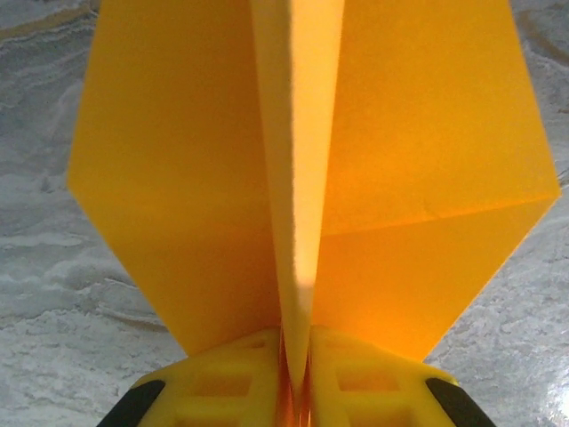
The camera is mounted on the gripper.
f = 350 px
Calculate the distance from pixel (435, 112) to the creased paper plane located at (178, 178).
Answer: As the crow flies, pixel (435, 112) to the creased paper plane located at (178, 178) is 5.3 cm.
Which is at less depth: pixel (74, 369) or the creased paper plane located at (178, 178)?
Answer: Of pixel (74, 369) and the creased paper plane located at (178, 178), the one in front from the camera's view is the creased paper plane located at (178, 178).
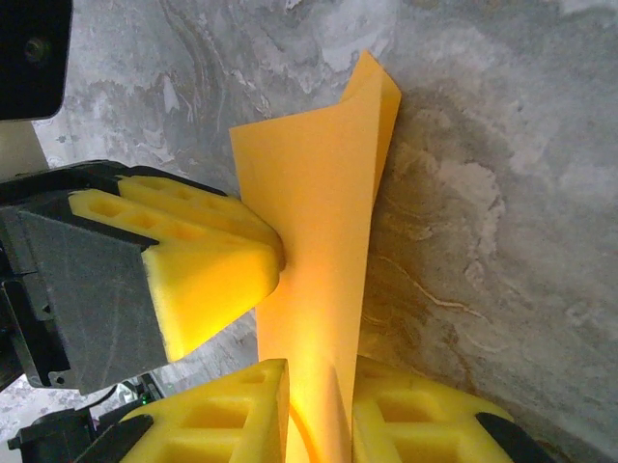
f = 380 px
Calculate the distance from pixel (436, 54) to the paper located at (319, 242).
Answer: As the crow flies, pixel (436, 54) to the paper located at (319, 242) is 5.3 cm.
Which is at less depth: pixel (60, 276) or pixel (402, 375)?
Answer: Of pixel (60, 276) and pixel (402, 375), the one in front from the camera's view is pixel (402, 375).
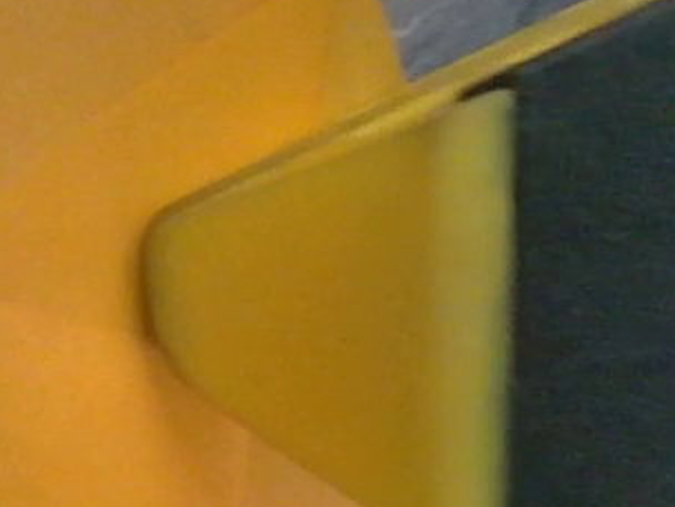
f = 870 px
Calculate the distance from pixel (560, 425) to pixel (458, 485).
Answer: As the crow flies, pixel (560, 425) to pixel (458, 485) is 0.8 cm.
